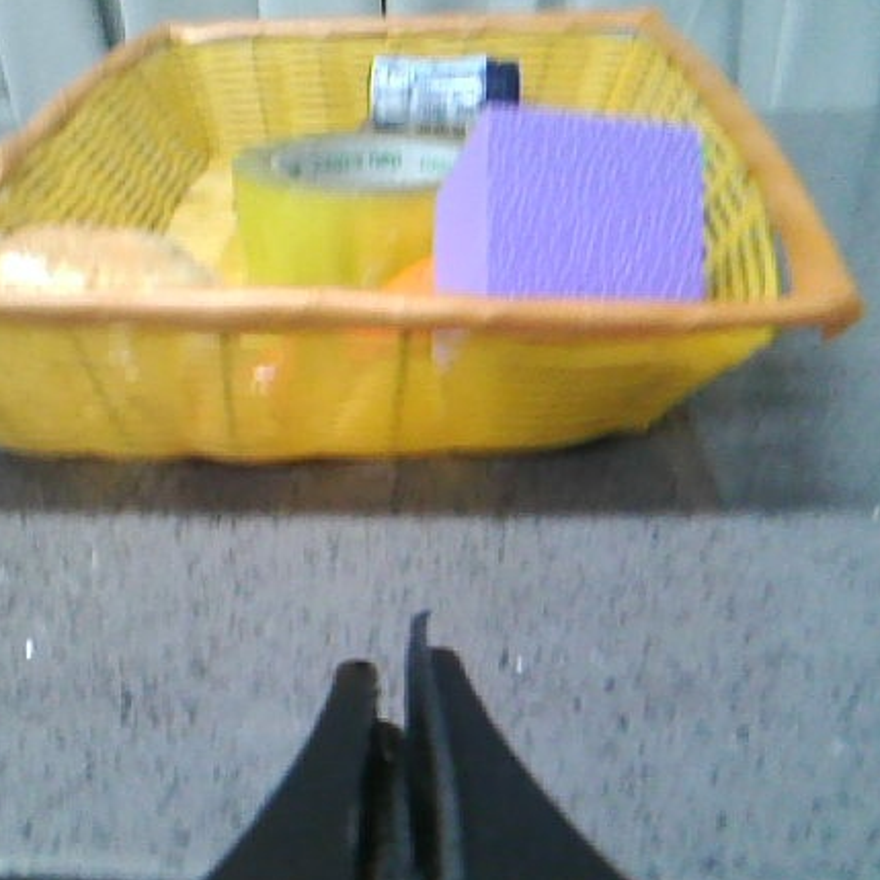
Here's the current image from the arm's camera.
### Tapping the tape on its left side as the camera sees it: will that move the tape away from the purple block at column 558, row 204?
no

### Suppose the purple block at column 558, row 204 was the goal and the gripper had been traveling to the right as the camera sees it. Has it overshot or stopped short?
stopped short

